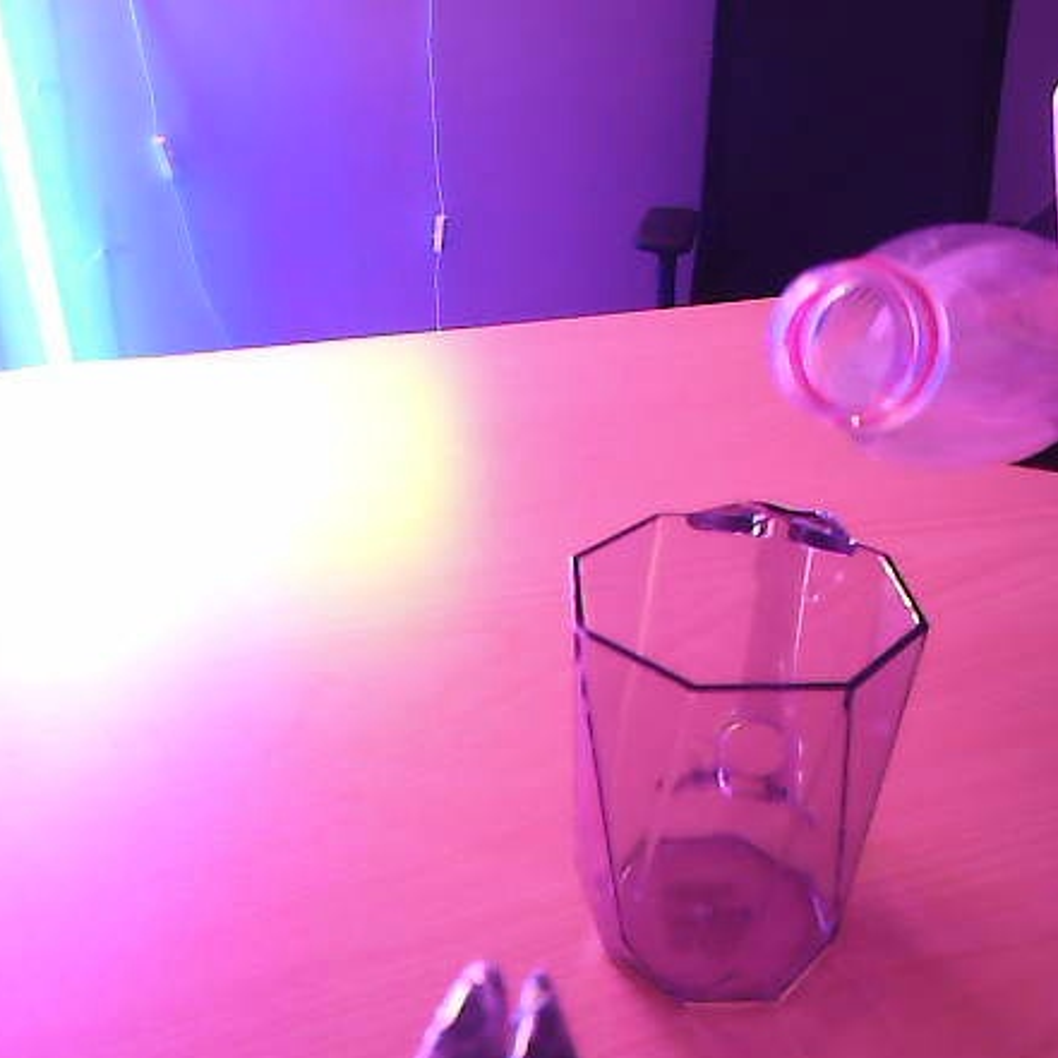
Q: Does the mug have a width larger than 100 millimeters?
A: No
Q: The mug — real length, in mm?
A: 126 millimeters
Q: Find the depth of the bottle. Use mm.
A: 218 millimeters
